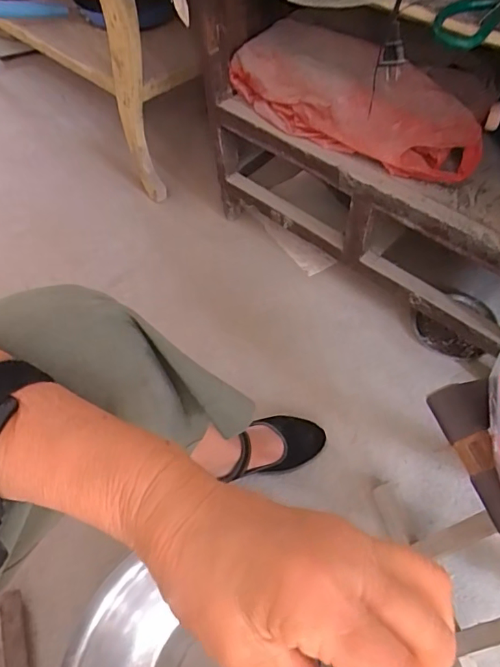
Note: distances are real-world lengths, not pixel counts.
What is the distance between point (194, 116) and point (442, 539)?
105.9 cm

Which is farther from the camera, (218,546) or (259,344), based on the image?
(259,344)

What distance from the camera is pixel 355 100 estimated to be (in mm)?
664

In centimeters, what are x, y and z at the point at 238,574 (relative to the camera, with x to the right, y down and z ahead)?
(-0.4, 8.6, 17.3)

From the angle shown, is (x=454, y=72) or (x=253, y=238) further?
(x=253, y=238)

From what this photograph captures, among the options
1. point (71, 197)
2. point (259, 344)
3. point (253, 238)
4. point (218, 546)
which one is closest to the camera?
point (218, 546)

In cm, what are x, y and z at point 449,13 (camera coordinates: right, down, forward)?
(19.4, -31.1, 47.1)

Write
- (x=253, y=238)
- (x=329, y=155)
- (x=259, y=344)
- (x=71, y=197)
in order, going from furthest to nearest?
1. (x=71, y=197)
2. (x=253, y=238)
3. (x=259, y=344)
4. (x=329, y=155)

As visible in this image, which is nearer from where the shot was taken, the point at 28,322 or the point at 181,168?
the point at 28,322

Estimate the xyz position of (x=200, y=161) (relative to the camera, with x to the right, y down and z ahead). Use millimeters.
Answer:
(-117, -405, 1141)

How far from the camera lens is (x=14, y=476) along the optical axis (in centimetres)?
21.3

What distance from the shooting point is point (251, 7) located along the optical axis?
2.443 ft

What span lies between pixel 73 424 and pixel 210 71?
0.69 metres

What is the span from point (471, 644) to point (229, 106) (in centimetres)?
82.5

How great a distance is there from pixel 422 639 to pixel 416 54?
739 mm

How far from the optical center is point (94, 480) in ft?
0.67

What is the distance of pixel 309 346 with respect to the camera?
32.63 inches

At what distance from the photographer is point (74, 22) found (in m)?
1.02

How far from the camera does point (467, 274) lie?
912mm

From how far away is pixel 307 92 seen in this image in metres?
0.70

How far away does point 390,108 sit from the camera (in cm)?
66.3

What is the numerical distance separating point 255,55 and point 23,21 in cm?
58.4

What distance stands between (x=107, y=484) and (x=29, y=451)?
39 mm
